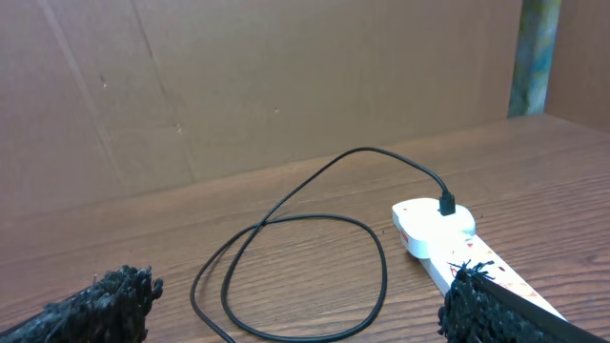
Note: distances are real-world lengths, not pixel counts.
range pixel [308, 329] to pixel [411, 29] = 20in
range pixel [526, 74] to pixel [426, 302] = 22in
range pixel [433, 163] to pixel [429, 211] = 9in
